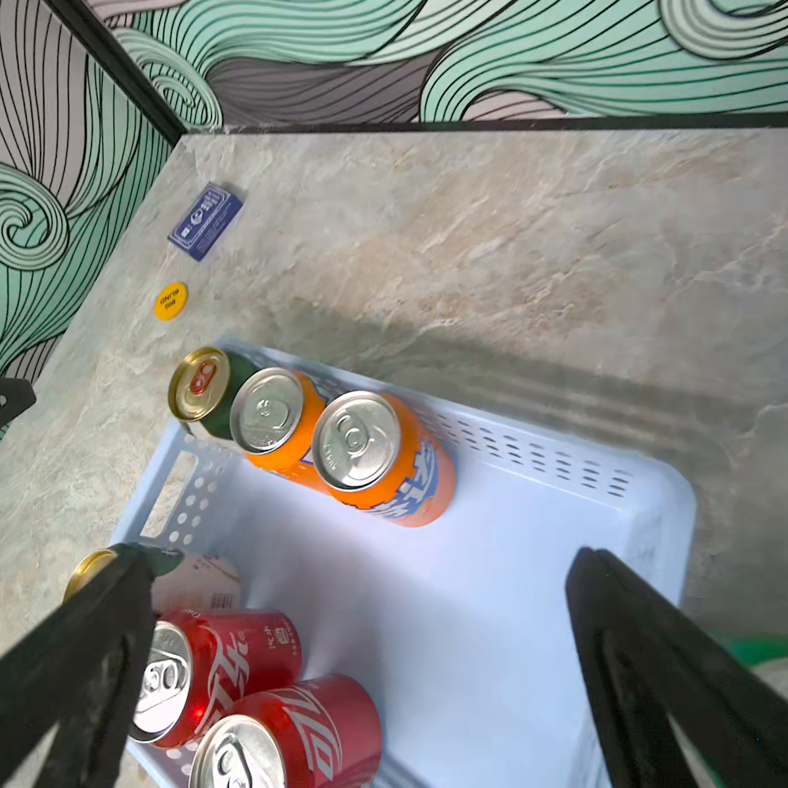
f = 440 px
What distance along the pointing axis separates the jaws from the red can seen at [298, 737]? (Unit: centimeters) A rough figure will do.
About 6 centimeters
Looking at the image, is the orange can seen at [276, 408] situated on the gripper's left or right?
Left
From the fingertips, how far forward (along the gripper axis) is the orange can seen at [276, 408]? (Unit: centimeters) A rough figure will do.
About 18 centimeters
How far is the red can seen at [298, 737] laterally from where the fingertips are? (Unit: centimeters) A rough figure will do.
3 centimeters to the left
How much do I need to move up or down, in my own frame, to center the gripper on the red can seen at [298, 737]? (Unit: centimeters) A rough figure will do.
16 centimeters down
